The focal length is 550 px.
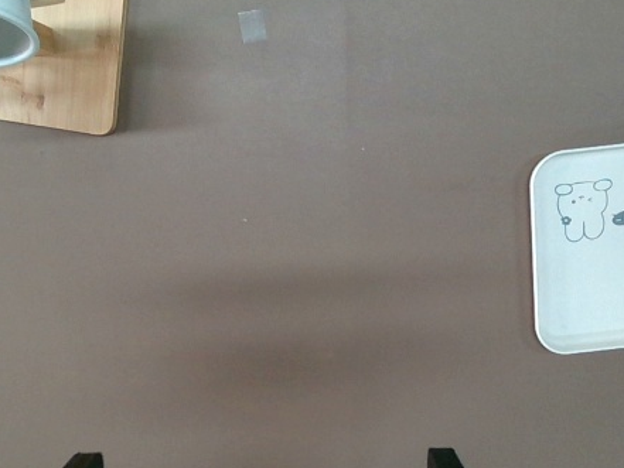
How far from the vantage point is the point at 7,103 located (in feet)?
1.788

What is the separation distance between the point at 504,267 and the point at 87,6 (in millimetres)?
497

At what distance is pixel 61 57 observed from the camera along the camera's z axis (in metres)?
0.539

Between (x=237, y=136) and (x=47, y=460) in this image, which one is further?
(x=47, y=460)

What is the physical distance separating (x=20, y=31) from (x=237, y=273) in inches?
12.73

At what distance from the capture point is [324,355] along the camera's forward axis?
596 mm

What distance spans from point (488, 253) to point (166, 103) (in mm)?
369

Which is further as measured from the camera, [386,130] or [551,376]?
[551,376]

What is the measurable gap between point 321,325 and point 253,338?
0.247ft

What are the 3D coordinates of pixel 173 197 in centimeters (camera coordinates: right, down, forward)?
(-14.4, -3.8, 57.0)

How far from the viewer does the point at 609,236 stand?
57.9cm

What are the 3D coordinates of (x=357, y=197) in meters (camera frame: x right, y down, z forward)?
(0.047, -0.038, 0.572)

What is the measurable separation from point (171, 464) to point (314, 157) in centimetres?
38.1

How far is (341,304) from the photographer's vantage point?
588mm

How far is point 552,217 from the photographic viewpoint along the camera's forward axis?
57.4 centimetres

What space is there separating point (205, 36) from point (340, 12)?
13.5 centimetres

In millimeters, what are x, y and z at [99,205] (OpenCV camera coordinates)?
(-222, -29, 571)

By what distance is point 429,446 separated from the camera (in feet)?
2.009

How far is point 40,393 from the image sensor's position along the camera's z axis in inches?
23.56

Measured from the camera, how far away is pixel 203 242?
0.577 metres
